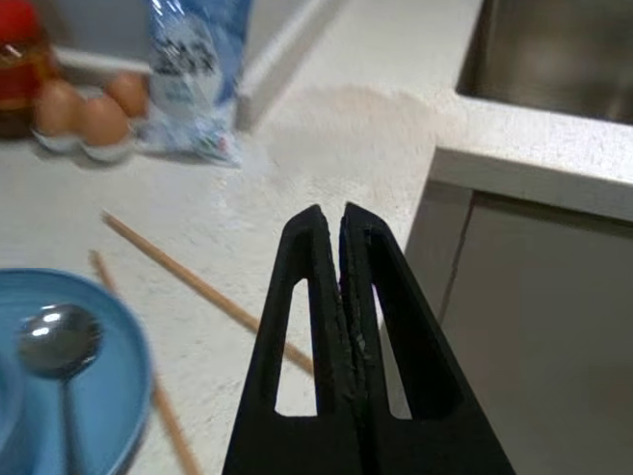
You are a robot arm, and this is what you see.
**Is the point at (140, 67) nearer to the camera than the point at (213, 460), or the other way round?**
point at (213, 460)

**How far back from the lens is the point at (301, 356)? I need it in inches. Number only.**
15.4

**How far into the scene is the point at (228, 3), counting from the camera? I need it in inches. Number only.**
21.0

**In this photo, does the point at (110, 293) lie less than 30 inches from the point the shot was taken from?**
Yes

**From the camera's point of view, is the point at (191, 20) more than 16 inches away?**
Yes

